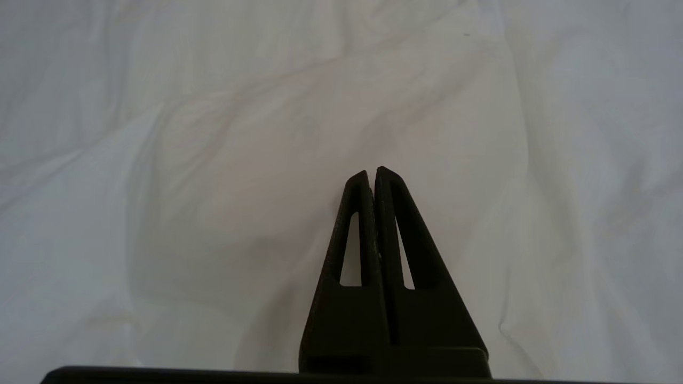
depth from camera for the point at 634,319 I'd estimate 20 cm.
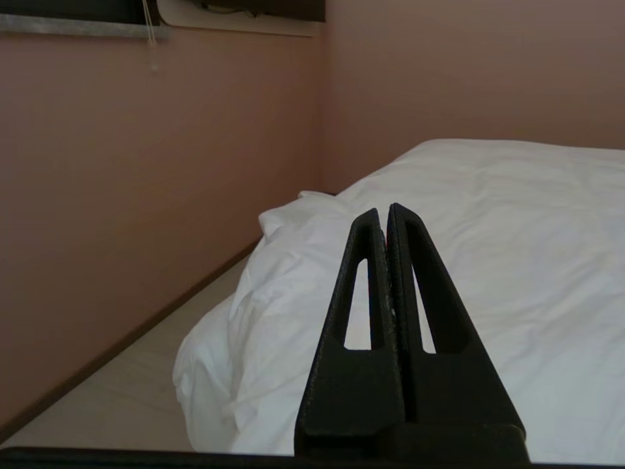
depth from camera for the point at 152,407 I'd estimate 129 cm.
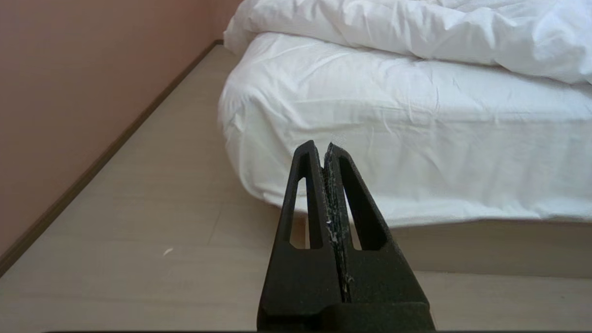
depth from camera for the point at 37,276 I'd estimate 90 cm.
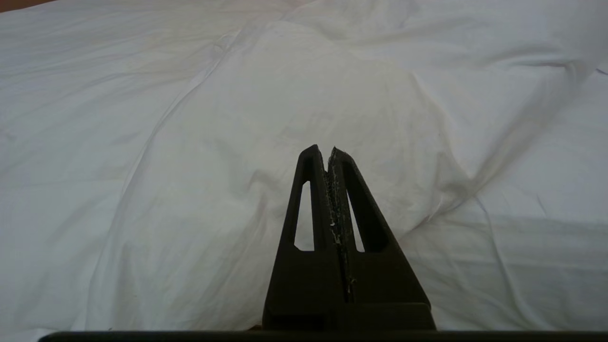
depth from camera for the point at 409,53 I'd estimate 38 cm.
